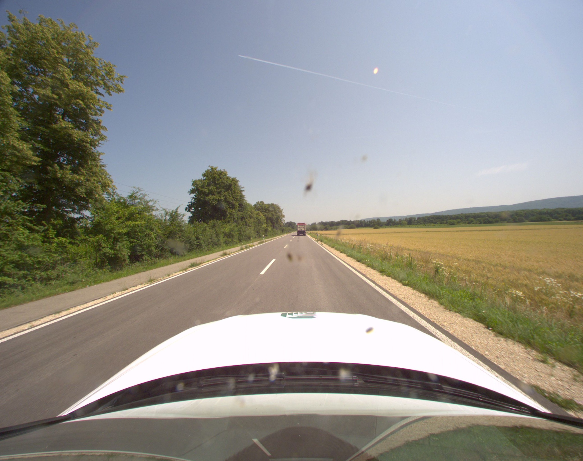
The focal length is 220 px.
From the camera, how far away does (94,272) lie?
991 cm

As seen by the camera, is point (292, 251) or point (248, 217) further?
point (248, 217)

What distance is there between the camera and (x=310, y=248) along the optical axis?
60.2 feet

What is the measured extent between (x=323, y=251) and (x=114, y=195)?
15.1 metres

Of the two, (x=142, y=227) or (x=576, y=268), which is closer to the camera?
(x=576, y=268)

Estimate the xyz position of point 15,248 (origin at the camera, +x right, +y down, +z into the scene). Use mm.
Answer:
(-10184, 698, 7932)

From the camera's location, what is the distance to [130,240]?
12317 mm

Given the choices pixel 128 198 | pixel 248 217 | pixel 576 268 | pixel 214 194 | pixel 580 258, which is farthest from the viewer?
pixel 248 217

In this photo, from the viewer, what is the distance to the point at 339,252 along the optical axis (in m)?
15.5

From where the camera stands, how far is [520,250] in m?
12.2

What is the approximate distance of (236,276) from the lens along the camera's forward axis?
7.60 m

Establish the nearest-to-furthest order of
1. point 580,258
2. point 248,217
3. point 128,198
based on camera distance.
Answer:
point 580,258
point 128,198
point 248,217

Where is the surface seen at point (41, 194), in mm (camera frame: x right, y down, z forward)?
(-13535, -1816, 11628)

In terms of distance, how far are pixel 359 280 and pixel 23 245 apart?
12.1 meters

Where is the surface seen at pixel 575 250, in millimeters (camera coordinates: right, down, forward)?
(14842, 1116, 11568)

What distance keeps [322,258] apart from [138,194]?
43.7 feet

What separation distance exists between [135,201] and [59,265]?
766 cm

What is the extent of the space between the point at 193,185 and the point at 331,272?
3152 centimetres

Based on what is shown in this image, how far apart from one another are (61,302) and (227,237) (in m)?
23.7

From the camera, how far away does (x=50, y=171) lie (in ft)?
33.8

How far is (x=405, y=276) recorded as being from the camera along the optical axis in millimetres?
6876

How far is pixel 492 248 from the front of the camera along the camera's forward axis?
14.3 metres

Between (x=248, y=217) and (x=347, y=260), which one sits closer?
(x=347, y=260)
